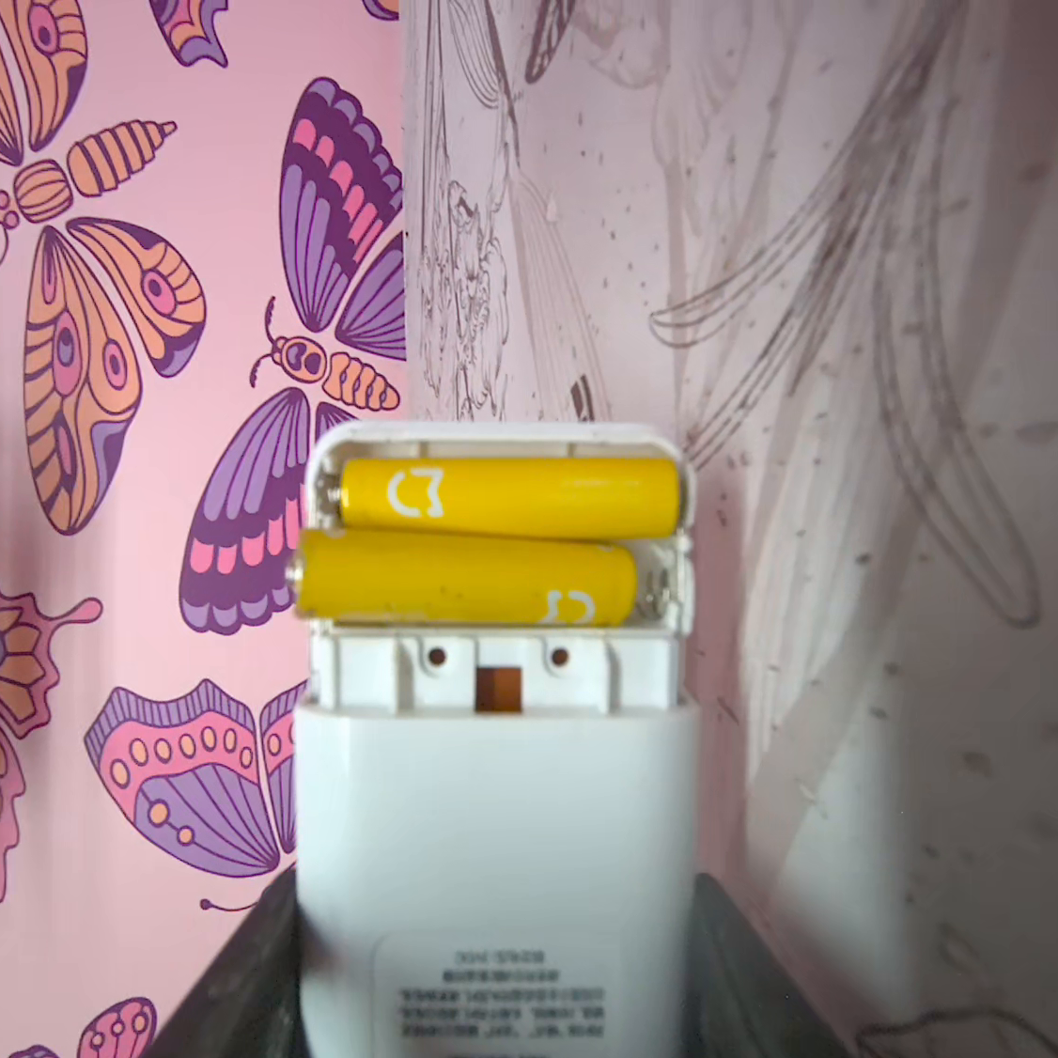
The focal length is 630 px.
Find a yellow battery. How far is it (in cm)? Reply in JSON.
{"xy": [551, 499], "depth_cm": 8.0}
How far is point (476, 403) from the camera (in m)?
0.261
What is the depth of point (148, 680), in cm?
41.9
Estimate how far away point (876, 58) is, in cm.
7.6
